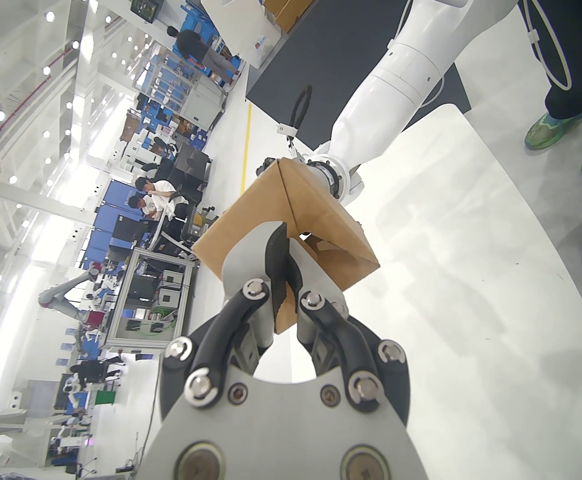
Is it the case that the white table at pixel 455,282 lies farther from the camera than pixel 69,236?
no
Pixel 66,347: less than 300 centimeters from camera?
no
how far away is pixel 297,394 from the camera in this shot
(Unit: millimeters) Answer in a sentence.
Pixel 297,394 lies at roughly 63 millimeters from the camera.
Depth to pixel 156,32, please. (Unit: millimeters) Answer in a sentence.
Pixel 156,32 has a depth from the camera of 5432 millimeters.
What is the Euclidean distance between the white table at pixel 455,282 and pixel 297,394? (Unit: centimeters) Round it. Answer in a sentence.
A string stretched from the white table at pixel 455,282 to pixel 297,394 would measure 44 centimeters.
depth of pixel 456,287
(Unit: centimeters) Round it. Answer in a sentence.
From where the picture was taken, pixel 456,287 is about 38 centimeters away.
